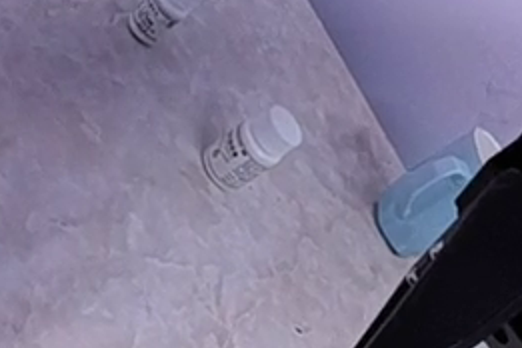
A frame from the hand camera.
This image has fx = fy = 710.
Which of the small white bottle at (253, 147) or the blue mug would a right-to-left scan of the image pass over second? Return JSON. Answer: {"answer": "the small white bottle"}
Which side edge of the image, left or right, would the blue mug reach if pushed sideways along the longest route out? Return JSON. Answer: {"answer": "left"}
